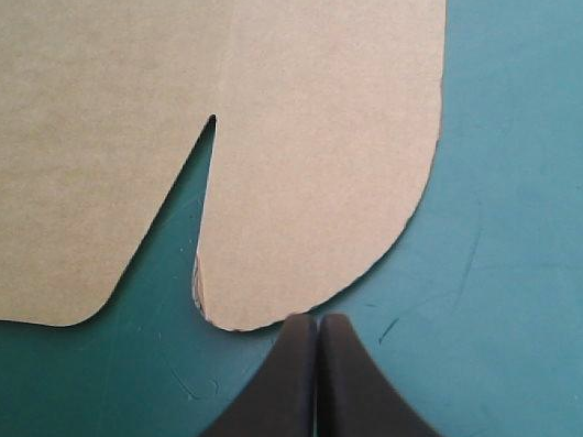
camera-to-spot at pixel (x=251, y=207) distance (centimetres): 22.2
Distance (the rounded ear located at (x=322, y=192), the spot at pixel (x=201, y=118)) (centimetres): 6.4
closer: the spot at pixel (x=201, y=118) or the spot at pixel (x=384, y=305): spot at pixel (x=384, y=305)
